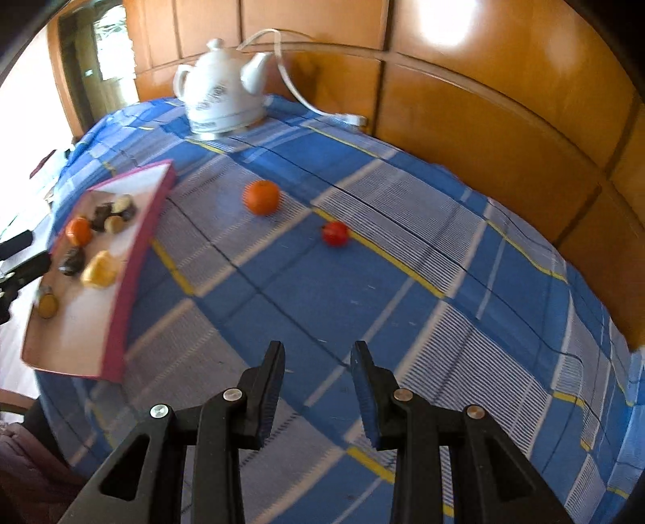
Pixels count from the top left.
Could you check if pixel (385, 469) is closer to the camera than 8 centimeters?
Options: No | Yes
No
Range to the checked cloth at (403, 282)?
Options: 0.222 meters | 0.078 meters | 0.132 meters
0.222 meters
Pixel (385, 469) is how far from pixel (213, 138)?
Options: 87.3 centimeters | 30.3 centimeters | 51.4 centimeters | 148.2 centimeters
51.4 centimeters
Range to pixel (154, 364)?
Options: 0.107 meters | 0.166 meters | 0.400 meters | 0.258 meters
0.166 meters
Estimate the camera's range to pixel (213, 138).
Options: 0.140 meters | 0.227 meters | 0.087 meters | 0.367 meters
0.367 meters
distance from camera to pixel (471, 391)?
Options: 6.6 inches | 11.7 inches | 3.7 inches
6.6 inches
